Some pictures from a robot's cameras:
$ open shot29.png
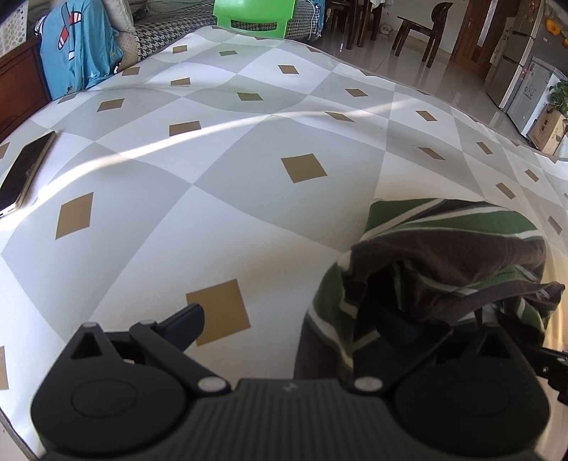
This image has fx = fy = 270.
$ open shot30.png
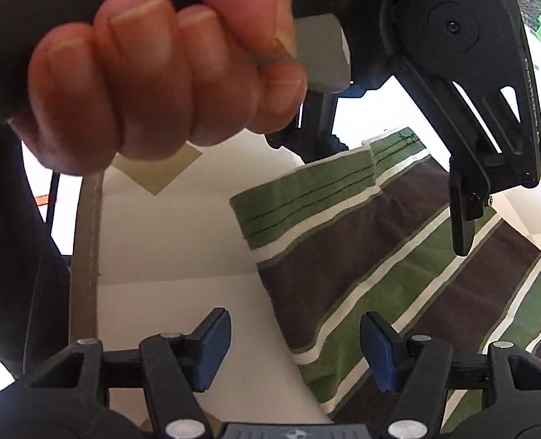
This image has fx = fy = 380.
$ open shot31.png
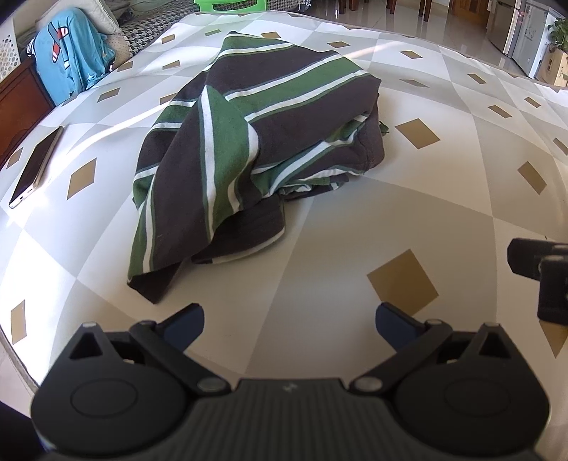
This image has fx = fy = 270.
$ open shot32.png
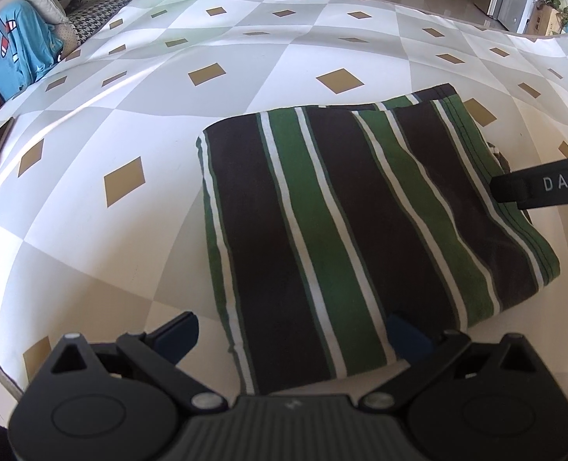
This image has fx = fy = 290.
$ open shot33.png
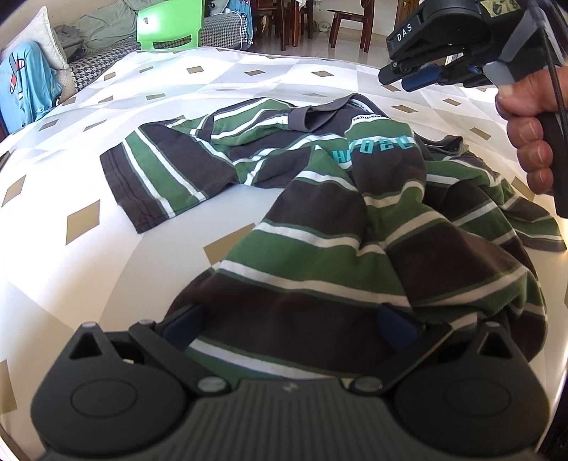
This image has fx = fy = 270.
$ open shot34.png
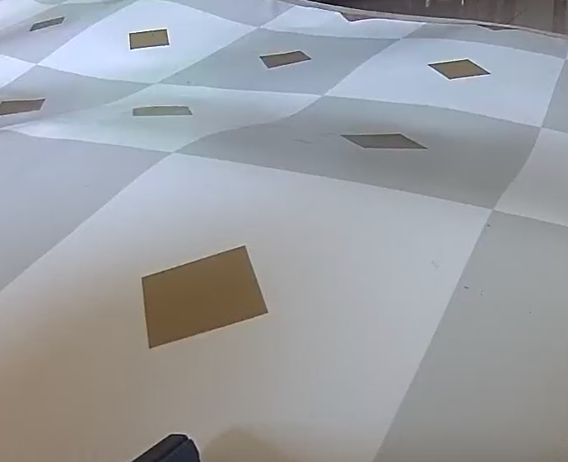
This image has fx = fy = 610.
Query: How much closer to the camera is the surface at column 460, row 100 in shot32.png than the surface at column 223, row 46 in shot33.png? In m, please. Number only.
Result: 1.095
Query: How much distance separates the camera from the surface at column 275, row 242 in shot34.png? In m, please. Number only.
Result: 0.248
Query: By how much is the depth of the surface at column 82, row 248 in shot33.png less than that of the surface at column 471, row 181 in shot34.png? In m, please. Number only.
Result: 0.120
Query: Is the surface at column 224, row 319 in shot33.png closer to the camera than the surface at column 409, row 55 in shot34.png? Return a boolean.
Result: true
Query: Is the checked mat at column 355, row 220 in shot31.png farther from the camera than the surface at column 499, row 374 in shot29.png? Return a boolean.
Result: true
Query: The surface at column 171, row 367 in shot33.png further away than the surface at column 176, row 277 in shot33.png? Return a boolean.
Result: false
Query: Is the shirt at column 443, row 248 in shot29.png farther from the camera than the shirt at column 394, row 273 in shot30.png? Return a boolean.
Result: false
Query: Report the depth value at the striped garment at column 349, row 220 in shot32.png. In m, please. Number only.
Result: 0.181
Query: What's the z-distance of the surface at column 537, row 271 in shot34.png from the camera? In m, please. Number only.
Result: 0.217
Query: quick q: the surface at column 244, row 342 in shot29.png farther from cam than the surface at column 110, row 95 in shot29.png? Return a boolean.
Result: false
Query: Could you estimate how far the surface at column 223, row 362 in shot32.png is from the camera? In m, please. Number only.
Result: 0.164
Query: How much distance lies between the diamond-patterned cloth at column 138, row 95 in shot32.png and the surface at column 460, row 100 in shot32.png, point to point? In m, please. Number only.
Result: 0.362
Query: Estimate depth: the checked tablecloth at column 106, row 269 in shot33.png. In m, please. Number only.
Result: 0.167
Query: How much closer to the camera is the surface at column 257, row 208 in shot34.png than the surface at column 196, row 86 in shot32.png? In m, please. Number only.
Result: 0.047
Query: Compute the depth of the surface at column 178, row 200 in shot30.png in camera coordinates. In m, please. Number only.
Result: 0.200
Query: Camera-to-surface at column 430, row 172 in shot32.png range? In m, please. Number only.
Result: 0.199
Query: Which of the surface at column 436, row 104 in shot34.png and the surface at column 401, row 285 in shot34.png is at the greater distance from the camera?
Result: surface at column 436, row 104 in shot34.png
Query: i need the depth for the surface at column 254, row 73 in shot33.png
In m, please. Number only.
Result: 0.557
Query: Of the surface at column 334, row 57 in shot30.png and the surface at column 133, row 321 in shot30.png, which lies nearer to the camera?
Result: surface at column 334, row 57 in shot30.png
